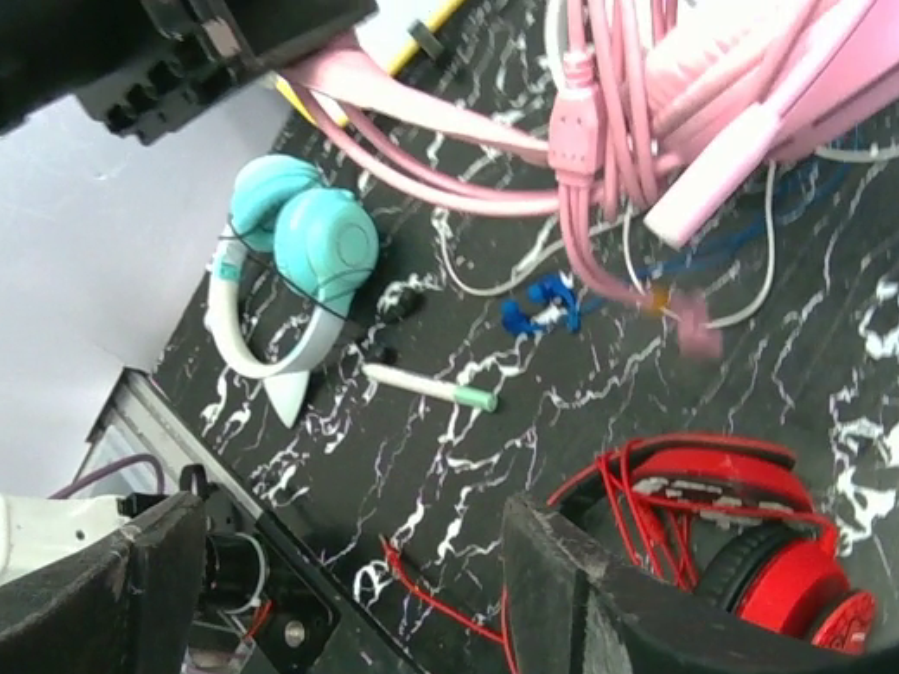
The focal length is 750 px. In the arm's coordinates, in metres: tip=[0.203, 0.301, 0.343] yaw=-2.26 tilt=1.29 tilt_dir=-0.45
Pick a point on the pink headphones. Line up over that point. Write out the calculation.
Pink headphones: at (751, 83)
Spot straight below the gripper: (760, 608)
Error right in the picture ≈ 0.078 m
Error up in the picture ≈ 0.100 m
Picture right, in the arm's axes = (cos(yaw), sin(yaw)) = (cos(-2.26), sin(-2.26)) = (-0.636, -0.772)
Picture up, in the arm's axes = (-sin(yaw), cos(yaw)) = (0.772, -0.636)
Move = error right × picture right + error up × picture up = 0.078 × (-0.636, -0.772) + 0.100 × (0.772, -0.636) = (0.028, -0.124) m
Goal = tip + move = (0.203, 0.301) + (0.028, -0.124) = (0.231, 0.177) m
Length of the move = √(0.028² + (-0.124)²) = 0.127 m
Lined up before moving (within 0.02 m)? 0.127 ≥ 0.02, so no
